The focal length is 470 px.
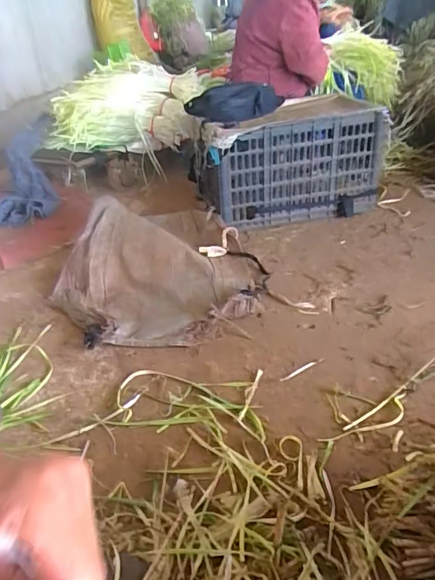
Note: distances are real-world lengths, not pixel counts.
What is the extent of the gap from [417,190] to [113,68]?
1183 mm

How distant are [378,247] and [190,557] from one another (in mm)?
989

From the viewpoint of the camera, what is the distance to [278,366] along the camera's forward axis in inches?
35.64

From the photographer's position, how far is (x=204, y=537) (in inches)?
23.12

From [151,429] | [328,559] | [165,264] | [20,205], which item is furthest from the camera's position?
[20,205]

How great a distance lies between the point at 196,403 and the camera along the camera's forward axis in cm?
82.7

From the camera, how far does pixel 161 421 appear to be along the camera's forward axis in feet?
2.612

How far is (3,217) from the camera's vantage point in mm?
1663

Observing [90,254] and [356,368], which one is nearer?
[356,368]

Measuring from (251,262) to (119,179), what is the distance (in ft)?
2.391

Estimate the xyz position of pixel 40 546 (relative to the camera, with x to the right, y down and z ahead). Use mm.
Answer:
(-66, 96, 165)

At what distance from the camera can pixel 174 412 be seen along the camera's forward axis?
815 millimetres

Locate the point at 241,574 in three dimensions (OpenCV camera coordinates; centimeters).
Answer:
(2.7, 33.4, 53.8)

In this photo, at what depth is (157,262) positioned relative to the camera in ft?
3.980

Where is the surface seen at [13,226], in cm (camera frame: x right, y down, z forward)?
(-73.8, -23.1, 163.6)

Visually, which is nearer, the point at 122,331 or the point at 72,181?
the point at 122,331

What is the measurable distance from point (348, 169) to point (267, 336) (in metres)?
0.734

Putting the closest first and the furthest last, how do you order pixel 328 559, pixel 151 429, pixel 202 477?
pixel 328 559
pixel 202 477
pixel 151 429

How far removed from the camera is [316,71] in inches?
76.58

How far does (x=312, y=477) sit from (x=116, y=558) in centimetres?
30.2

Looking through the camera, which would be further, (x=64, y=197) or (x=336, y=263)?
(x=64, y=197)

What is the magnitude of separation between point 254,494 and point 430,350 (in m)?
0.459

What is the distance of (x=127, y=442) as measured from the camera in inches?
29.97
